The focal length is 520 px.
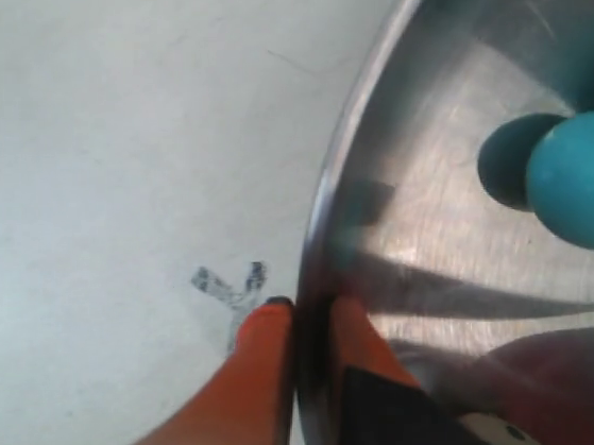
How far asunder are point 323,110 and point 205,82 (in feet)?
0.14

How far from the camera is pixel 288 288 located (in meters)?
0.20

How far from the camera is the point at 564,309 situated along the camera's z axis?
0.493ft

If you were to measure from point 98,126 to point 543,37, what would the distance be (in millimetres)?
139

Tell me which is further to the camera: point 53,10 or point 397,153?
point 53,10

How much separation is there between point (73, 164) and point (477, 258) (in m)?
0.14

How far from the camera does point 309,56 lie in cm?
18.4

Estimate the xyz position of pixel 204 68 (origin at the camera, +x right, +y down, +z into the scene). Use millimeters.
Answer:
(-32, -54, 181)

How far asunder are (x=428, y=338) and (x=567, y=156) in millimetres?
56

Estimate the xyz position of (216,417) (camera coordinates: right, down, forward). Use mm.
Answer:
(-11, 26, 72)

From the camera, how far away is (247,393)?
0.08 meters

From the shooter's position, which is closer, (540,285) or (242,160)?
(540,285)

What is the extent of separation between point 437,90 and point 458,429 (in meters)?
0.08

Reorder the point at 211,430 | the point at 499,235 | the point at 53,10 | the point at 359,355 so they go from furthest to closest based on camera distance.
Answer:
the point at 53,10
the point at 499,235
the point at 359,355
the point at 211,430

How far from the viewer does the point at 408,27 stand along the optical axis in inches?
4.02

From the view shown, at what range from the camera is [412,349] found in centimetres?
13.6

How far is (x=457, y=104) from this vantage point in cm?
12.3

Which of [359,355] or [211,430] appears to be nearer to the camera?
[211,430]

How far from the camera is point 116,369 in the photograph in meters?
0.20

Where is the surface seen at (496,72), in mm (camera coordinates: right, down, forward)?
(48, -36, 123)

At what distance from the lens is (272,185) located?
194mm

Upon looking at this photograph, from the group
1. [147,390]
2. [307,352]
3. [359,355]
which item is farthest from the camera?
[147,390]

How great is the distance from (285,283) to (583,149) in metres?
0.12
